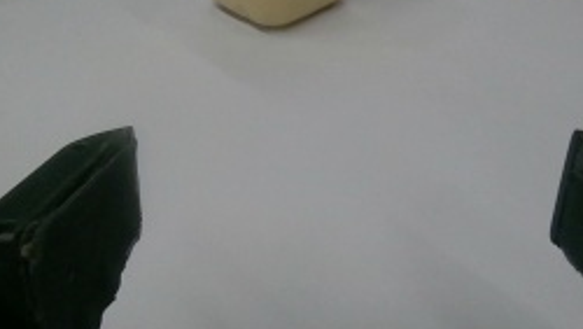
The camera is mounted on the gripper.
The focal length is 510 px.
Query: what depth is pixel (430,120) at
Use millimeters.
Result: 271 millimeters or so.
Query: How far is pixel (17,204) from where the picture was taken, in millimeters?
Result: Approximately 68 millimeters.
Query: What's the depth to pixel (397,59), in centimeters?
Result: Approximately 31.4 centimeters.
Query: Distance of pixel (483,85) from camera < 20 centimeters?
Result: No.
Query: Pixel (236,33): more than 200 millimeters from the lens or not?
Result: Yes.
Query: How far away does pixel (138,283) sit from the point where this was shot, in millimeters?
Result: About 207 millimeters from the camera.
